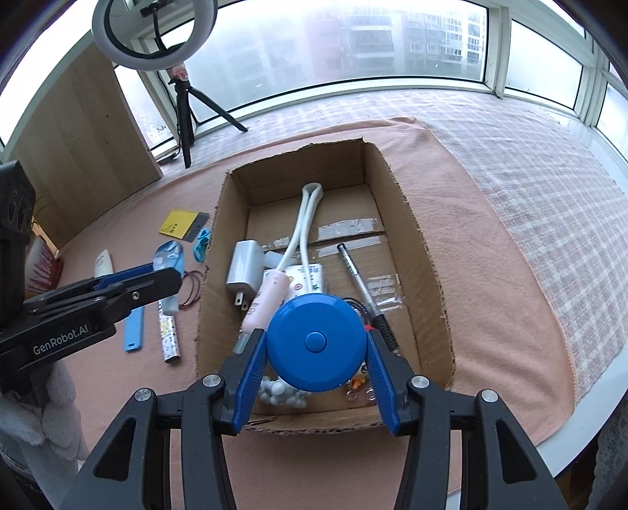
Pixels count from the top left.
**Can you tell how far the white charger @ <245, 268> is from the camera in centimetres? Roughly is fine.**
21 centimetres.

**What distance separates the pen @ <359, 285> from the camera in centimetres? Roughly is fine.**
21 centimetres.

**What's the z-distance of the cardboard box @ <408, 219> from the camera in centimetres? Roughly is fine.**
18 centimetres.

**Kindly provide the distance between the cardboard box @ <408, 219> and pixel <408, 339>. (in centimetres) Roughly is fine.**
10 centimetres.

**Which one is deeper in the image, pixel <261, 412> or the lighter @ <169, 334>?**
The lighter @ <169, 334>.

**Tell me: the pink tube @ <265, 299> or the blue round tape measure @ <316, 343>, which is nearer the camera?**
The blue round tape measure.

